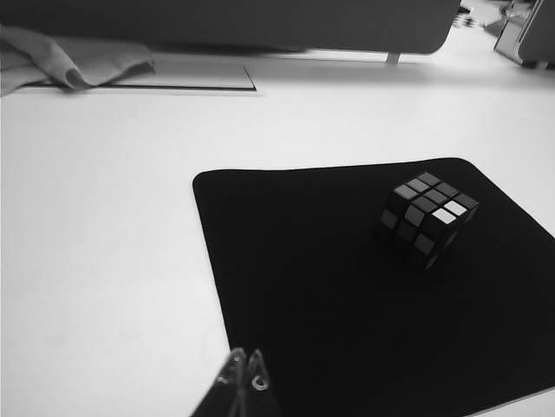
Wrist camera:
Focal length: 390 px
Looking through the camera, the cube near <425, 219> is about 33 cm away.
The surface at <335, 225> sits 39 cm from the camera.
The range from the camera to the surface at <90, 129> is 46 cm.
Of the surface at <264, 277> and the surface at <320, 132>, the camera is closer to the surface at <264, 277>.
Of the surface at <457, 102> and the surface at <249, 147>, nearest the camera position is the surface at <249, 147>.
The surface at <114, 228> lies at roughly 35 cm from the camera.
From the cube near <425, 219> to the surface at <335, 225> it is 9 cm.
